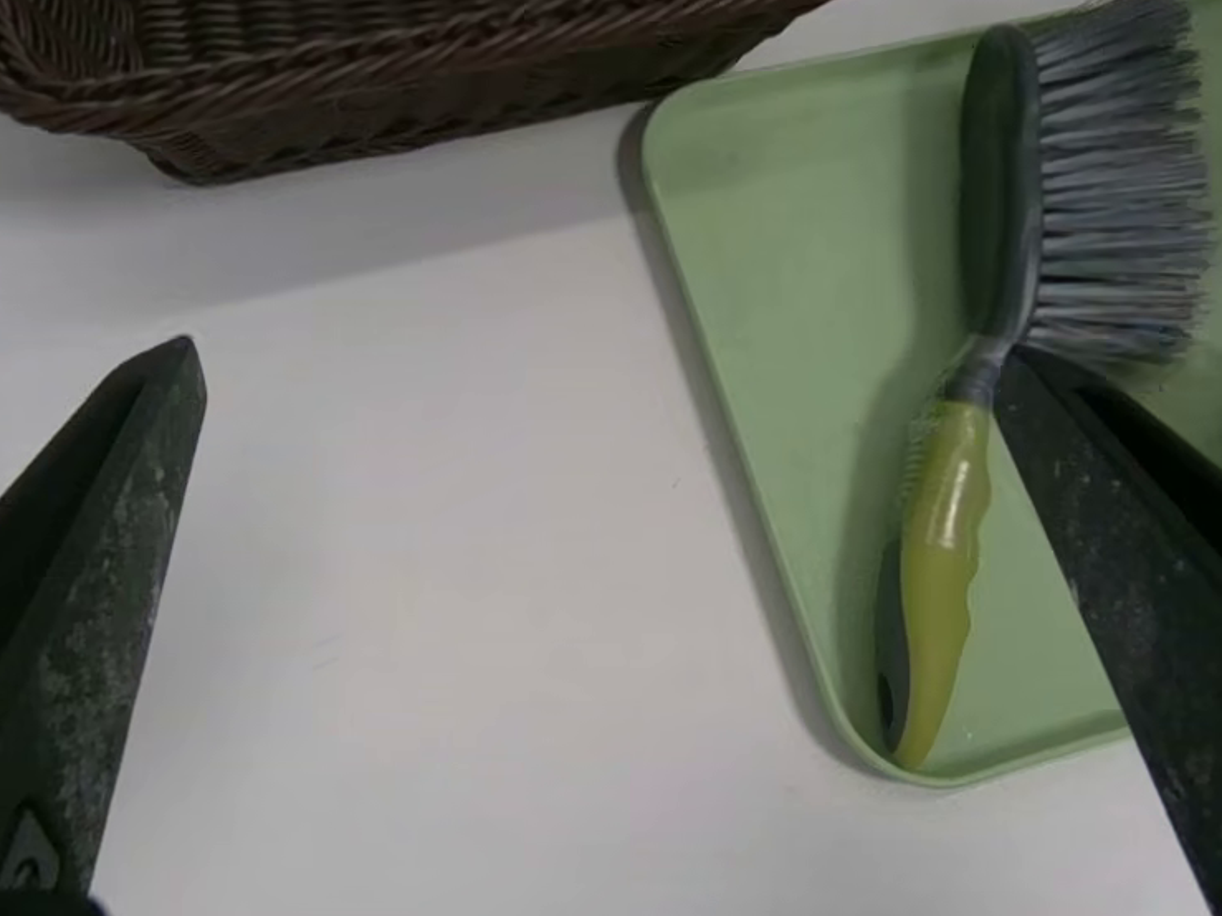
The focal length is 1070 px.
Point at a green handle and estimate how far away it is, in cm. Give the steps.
Location: (954, 490)
Opposite edges: (902, 765), (965, 402)
Span in the image = sqrt((965 - 902)^2 + (765 - 402)^2) = 368 px
Real span ≈ 11.7 cm
Distance from the camera = focal length * real span / span in the image = 1070 * 11.7 / 368 = 34.0 cm
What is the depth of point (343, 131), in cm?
38.3
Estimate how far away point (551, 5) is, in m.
0.316
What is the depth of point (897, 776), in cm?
32.5
